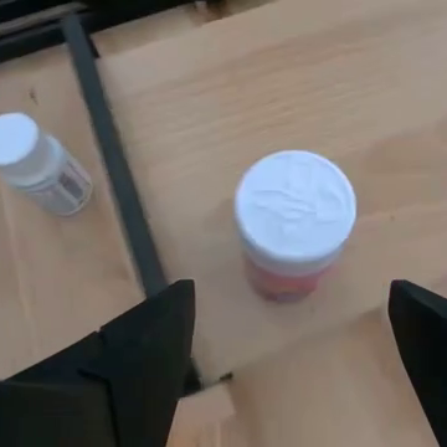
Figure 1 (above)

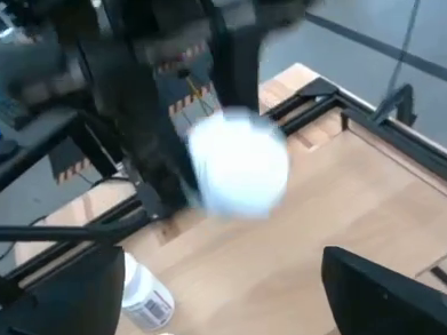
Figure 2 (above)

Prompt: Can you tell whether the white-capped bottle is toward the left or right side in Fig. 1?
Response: left

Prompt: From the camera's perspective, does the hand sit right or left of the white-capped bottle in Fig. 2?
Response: right

